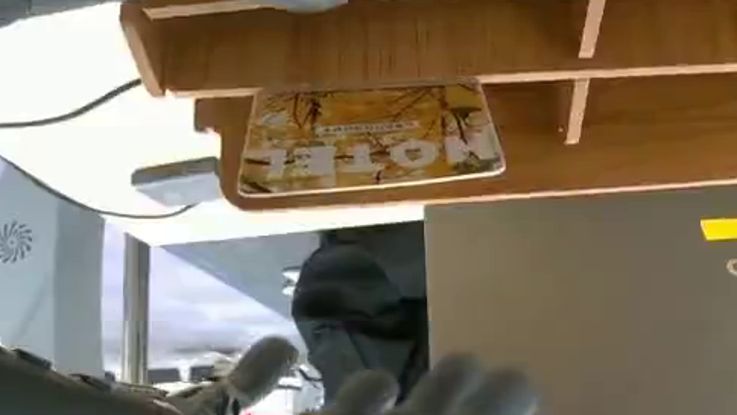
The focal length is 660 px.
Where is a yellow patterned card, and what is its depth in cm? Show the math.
Location: (388, 136)
Opposite edges: (246, 144), (496, 133)
Span in pixels = sqrt((496 - 246)^2 + (144 - 133)^2) = 250 px
True span ≈ 5.3 cm
Depth = focal length * true span / span in pixels = 660 * 5.3 / 250 = 14.0 cm
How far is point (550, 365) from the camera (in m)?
0.30
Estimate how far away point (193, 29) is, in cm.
15.8
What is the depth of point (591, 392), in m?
0.29
